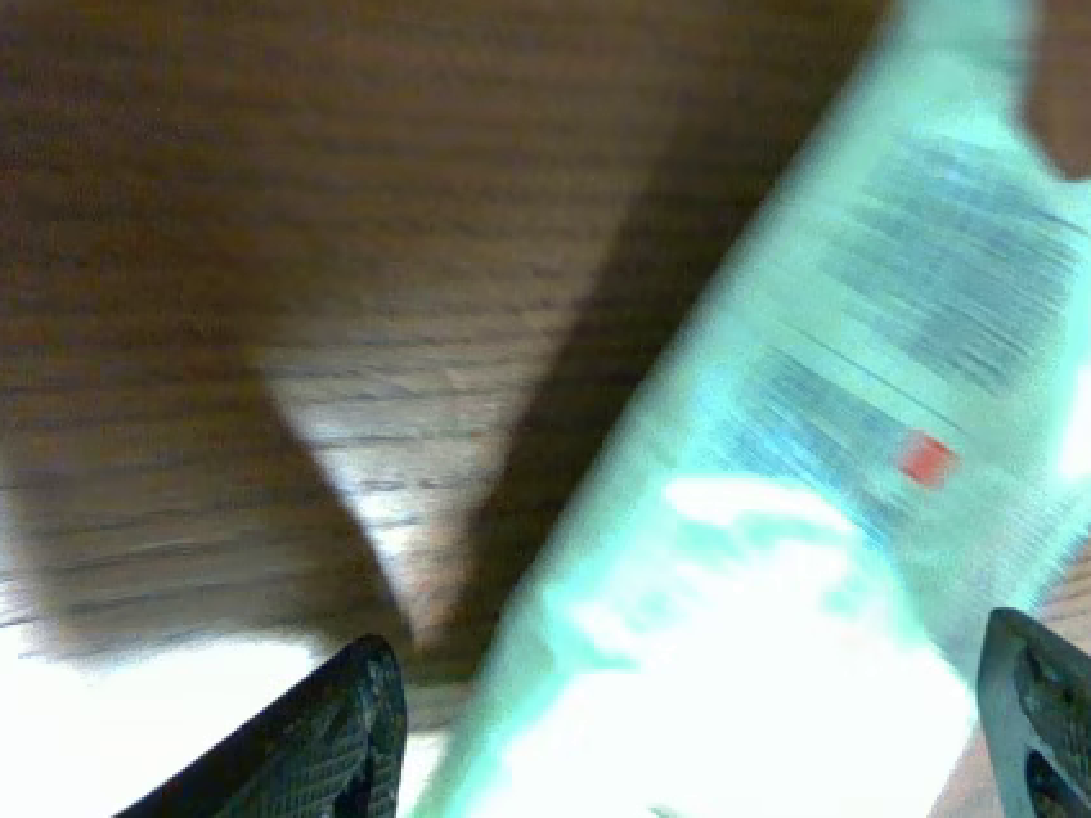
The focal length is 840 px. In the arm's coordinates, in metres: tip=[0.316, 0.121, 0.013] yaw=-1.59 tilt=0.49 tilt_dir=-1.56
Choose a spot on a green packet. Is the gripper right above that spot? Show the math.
Green packet: pixel (886, 438)
Going straight down, the gripper lands at: (631, 648)
Gap right in the image ≈ 0.034 m
Gap up in the image ≈ 0.023 m
Image right, in the arm's axes = (cos(yaw), sin(yaw)) = (cos(-1.59), sin(-1.59)) = (-0.019, -1.000)
Image up, in the arm's axes = (-sin(yaw), cos(yaw)) = (1.000, -0.019)
Move = gap right · image right + gap up · image up = 0.034 · (-0.019, -1.000) + 0.023 · (1.000, -0.019) = (0.022, -0.034) m
New position = tip + move = (0.316, 0.121) + (0.022, -0.034) = (0.338, 0.087) m
Length of the move = √(0.022² + (-0.034)²) = 0.040 m
Lined up (within 0.02 m)? 0.040 ≥ 0.02, so no
